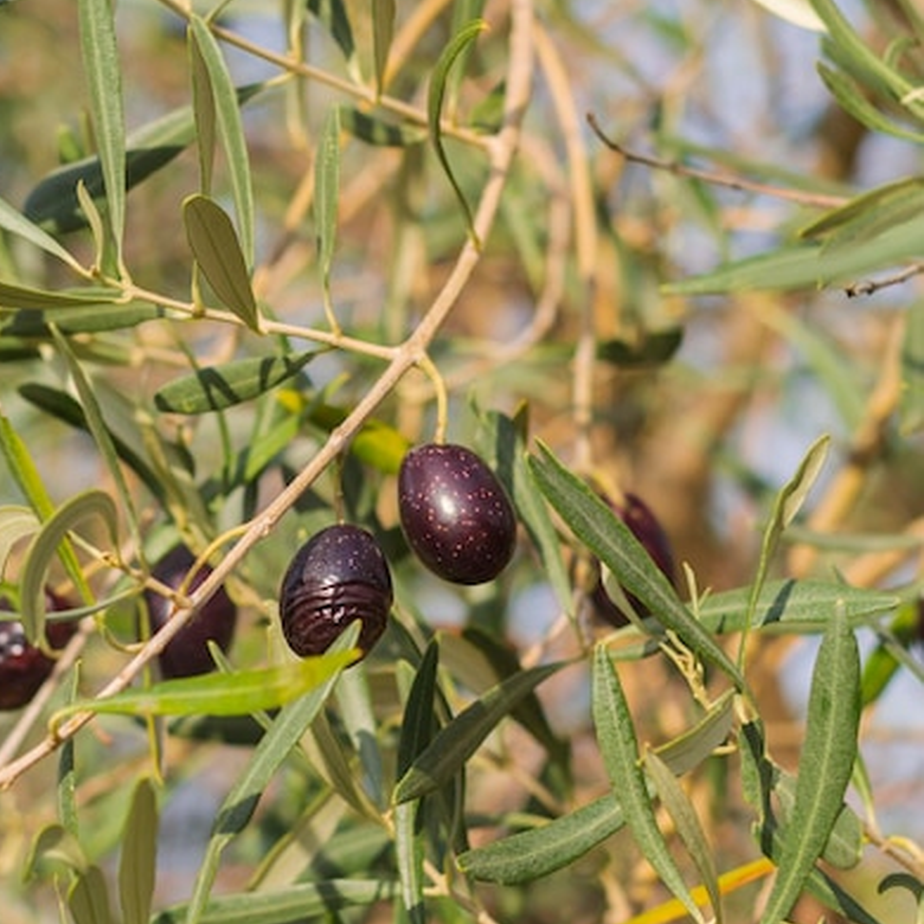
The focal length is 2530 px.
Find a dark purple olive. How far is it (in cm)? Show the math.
Pixel: (335, 591)
Edge pixels: (299, 652), (368, 531)
Span in pixels = √((368 − 299)² + (652 − 531)²) = 139 px
Physical span ≈ 2.1 cm
Distance = focal length × physical span / span in pixels = 2530 × 2.1 / 139 = 38.2 cm
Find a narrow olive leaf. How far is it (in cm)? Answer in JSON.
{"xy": [818, 775], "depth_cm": 36.5}
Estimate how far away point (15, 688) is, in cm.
47.7
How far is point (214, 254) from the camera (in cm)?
38.2
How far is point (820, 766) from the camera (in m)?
0.365
